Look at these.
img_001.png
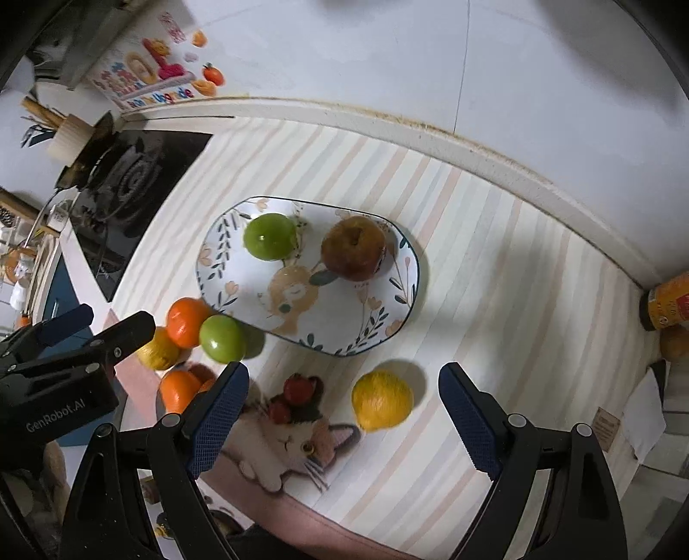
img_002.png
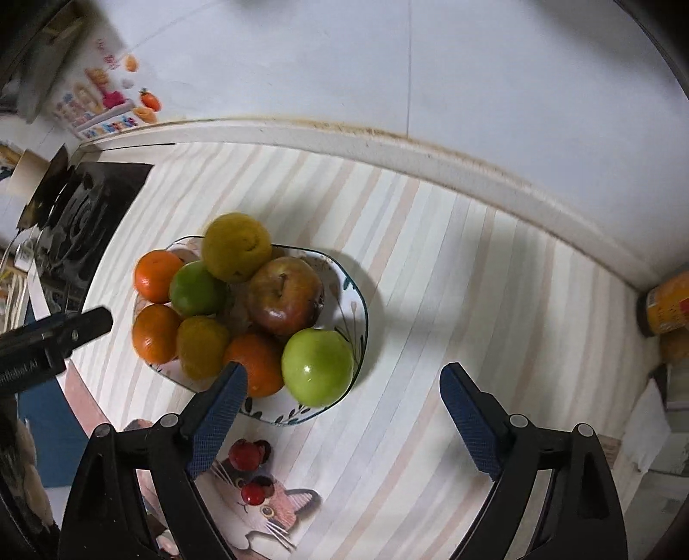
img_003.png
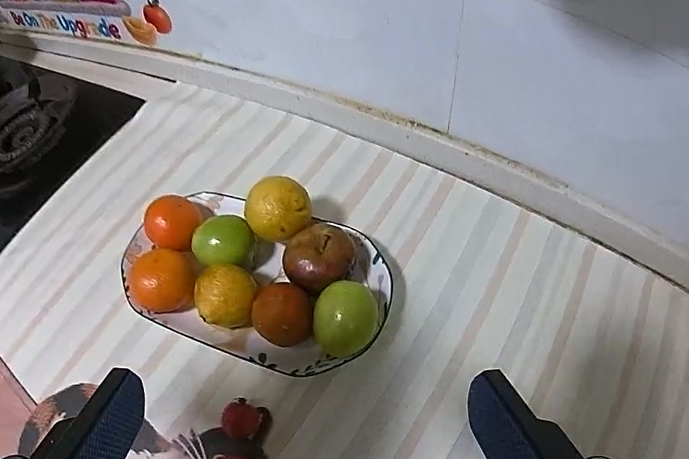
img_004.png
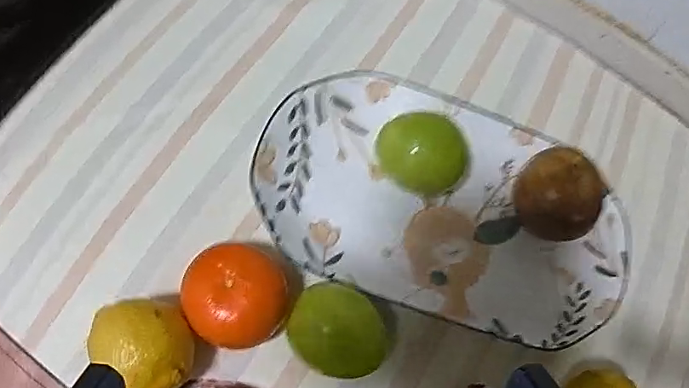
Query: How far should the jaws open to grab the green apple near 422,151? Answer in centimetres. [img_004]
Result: 6.2
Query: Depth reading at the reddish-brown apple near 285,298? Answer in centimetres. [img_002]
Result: 19.2
